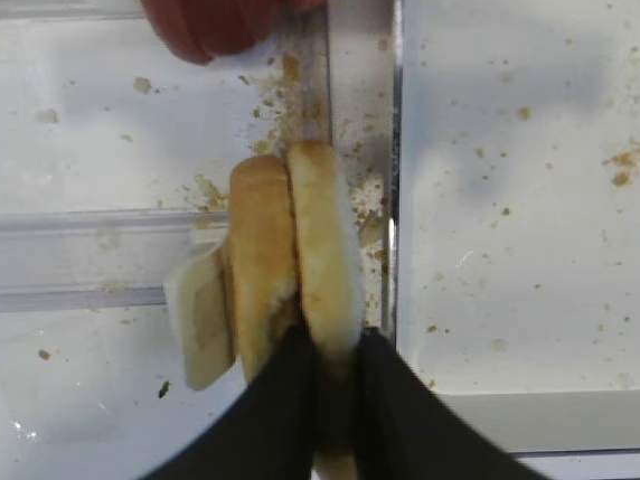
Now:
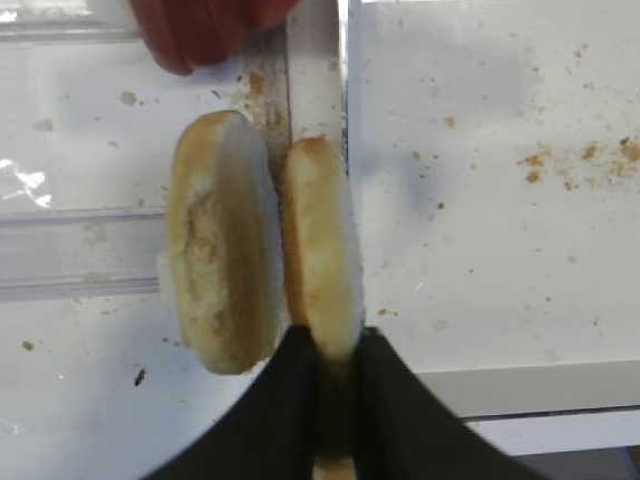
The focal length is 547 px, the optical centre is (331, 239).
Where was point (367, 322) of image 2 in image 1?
[413, 339]
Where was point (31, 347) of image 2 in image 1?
[48, 356]
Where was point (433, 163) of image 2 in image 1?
[500, 162]
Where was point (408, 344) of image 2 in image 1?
[460, 363]
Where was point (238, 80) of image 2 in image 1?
[270, 62]
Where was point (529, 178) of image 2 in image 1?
[616, 180]
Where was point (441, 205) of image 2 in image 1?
[506, 211]
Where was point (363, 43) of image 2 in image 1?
[421, 17]
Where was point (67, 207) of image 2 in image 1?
[78, 208]
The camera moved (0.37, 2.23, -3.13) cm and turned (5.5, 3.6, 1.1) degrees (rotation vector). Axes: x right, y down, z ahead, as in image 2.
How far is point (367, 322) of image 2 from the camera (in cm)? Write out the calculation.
Same point in image 1: (413, 339)
Lens distortion: small
Corrected for the turn = (413, 339) rotated by (-5.5, -3.6, -1.1) degrees = (382, 392)
Disparity in y = 392 − 322 = 70 px
Pixels from centre = 392 − 239 = 153 px
Depth = (focal length × move down − pixels from centre × move ahead) / disparity = (547 × 2.23 − 153 × (-3.13)) / 70 = (1219.81 − (-478.89)) / 70 = 1698.7 / 70 = 24.3 cm
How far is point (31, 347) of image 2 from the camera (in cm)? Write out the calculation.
Same point in image 1: (48, 356)
Lens distortion: small
Corrected for the turn = (48, 356) rotated by (-5.5, -3.6, -1.1) degrees = (-3, 424)
Disparity in y = 424 − 347 = 77 px
Pixels from centre = 424 − 239 = 185 px
Depth = (focal length × move down − pixels from centre × move ahead) / disparity = (547 × 2.23 − 185 × (-3.13)) / 77 = (1219.81 − (-579.05)) / 77 = 1798.86 / 77 = 23.4 cm
